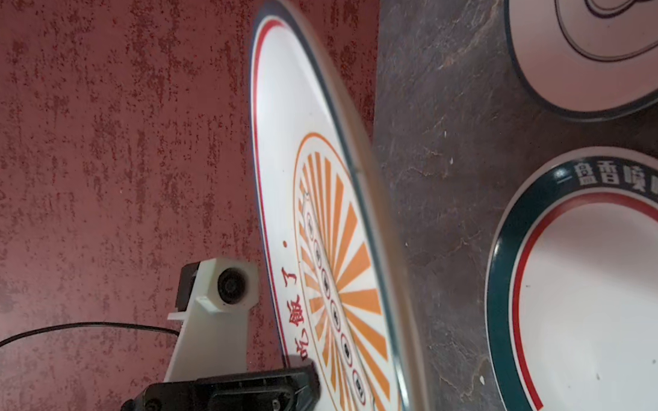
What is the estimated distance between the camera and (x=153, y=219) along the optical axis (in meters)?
0.627

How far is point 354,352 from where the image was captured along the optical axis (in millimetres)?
145

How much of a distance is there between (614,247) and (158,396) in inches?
9.61

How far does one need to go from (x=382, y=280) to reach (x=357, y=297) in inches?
2.83

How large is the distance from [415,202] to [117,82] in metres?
0.414

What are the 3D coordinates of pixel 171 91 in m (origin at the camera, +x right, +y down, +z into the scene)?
(-0.200, -0.142, 0.609)

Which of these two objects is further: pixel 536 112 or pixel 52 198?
pixel 52 198

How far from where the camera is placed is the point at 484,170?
1.024ft

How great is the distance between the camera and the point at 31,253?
1.994 feet

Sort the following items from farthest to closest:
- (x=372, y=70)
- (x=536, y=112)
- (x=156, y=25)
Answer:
(x=372, y=70) → (x=156, y=25) → (x=536, y=112)

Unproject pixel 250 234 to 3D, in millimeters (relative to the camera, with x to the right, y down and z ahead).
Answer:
(-108, 42, 652)

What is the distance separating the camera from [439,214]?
38.9 centimetres

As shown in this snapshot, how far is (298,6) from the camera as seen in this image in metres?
0.623

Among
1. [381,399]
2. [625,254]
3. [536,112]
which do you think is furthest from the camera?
[536,112]

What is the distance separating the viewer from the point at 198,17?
0.604m

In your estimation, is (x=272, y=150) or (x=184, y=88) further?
(x=184, y=88)

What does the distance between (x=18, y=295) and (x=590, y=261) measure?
67.0cm

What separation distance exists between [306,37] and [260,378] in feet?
0.572

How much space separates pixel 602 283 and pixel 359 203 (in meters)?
0.189

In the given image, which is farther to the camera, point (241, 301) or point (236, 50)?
point (236, 50)

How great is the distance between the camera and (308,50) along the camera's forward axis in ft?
0.284

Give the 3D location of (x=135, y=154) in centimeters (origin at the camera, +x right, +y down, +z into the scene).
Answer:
(-24.4, -6.2, 61.3)

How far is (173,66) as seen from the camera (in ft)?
1.989
